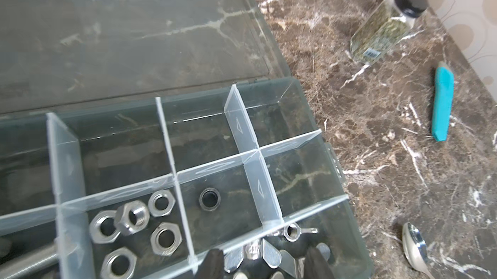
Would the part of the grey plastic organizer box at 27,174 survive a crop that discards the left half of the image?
no
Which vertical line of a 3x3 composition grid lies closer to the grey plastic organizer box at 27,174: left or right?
left
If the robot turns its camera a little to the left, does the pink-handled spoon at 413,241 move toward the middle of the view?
no
